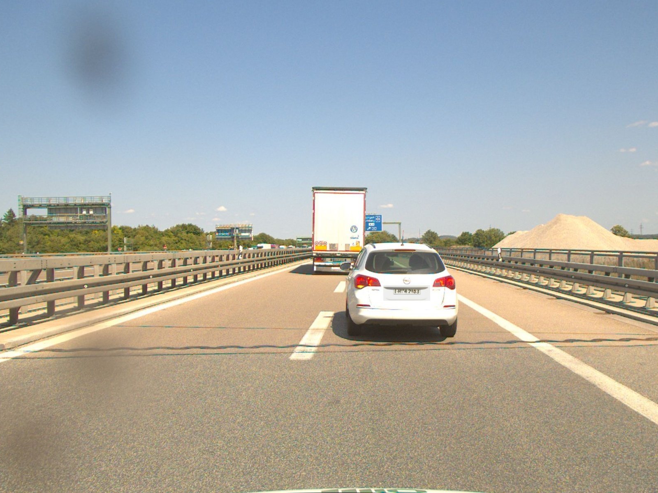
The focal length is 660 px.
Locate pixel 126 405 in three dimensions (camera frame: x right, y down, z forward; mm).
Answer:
(-1899, 1423, 6266)

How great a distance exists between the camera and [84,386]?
7.10m

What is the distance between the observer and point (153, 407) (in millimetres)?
6171

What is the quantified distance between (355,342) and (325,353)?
3.59ft

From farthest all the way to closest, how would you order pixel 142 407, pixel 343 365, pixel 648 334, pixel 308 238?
pixel 308 238
pixel 648 334
pixel 343 365
pixel 142 407

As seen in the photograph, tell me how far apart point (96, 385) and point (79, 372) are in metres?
0.81

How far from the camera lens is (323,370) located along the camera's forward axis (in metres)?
7.80

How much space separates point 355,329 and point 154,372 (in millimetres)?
3075

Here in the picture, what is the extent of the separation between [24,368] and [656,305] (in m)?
12.8

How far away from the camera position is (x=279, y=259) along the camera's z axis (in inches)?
1643

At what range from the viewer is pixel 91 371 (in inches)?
302

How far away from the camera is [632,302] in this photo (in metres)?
15.7

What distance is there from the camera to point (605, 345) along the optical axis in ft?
32.6

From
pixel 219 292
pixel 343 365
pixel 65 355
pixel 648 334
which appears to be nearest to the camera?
pixel 343 365

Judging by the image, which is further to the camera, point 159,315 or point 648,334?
point 159,315

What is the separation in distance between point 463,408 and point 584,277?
13.8 m

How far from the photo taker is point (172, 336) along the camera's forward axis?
34.9 feet

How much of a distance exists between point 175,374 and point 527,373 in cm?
408

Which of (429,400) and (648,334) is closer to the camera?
(429,400)

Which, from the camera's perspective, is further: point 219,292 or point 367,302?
point 219,292

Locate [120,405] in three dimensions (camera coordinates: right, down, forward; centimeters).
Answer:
(-195, 142, 624)

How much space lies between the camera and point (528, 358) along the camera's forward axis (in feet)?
28.9

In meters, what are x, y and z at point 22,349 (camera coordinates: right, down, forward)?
(-4.29, 1.37, 9.39)
